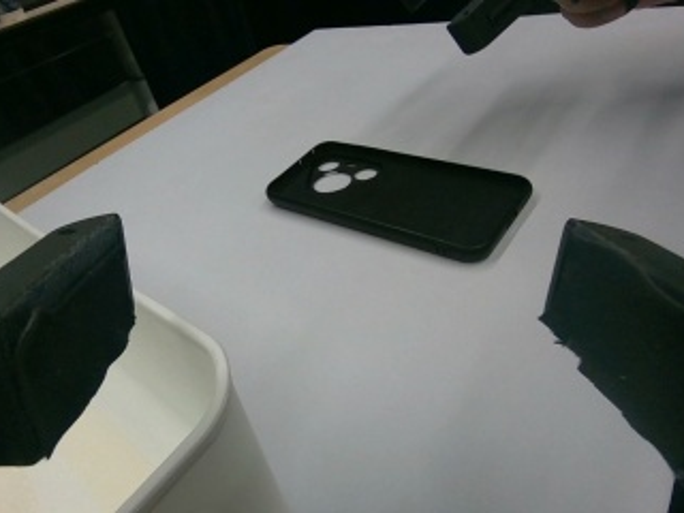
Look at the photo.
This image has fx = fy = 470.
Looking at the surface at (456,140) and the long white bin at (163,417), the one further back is the surface at (456,140).
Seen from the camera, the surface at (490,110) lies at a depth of 0.394 m.
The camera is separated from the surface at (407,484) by 0.174 m.
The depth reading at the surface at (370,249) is 0.283 m.
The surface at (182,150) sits 0.455 m from the camera.
